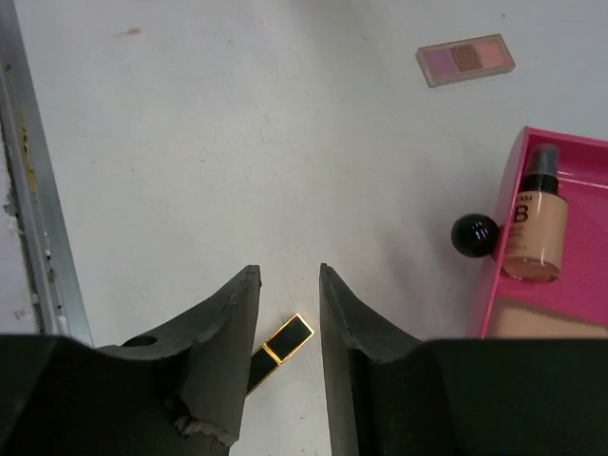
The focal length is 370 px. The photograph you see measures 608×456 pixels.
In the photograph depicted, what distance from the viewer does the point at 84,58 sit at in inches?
15.09

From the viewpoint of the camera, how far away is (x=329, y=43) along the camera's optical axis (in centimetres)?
41.5

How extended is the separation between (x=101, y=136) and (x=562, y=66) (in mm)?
520

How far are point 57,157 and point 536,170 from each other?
0.407m

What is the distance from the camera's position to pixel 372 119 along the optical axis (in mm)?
393

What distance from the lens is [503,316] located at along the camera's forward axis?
243 mm

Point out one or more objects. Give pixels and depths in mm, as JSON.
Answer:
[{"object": "bench", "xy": [190, 142], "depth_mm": 367}, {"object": "eyeshadow palette", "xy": [466, 59], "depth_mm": 419}, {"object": "tan foundation bottle", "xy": [536, 228], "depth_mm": 231}, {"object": "black-and-gold lipstick", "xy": [280, 343], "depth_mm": 301}]

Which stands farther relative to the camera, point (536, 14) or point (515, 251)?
point (536, 14)

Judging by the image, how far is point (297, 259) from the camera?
34.4cm

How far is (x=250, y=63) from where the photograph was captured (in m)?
0.399

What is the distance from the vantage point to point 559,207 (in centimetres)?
23.3

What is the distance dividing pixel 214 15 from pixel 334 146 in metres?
0.206

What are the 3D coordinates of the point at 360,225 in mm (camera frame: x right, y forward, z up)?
(54, 358, 8)

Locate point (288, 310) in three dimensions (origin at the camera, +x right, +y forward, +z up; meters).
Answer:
(-0.014, 0.330, -0.068)

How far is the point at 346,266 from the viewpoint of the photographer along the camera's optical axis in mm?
346

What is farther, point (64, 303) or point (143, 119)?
point (143, 119)

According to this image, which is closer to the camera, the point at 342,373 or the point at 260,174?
the point at 342,373

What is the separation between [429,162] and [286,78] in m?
0.176
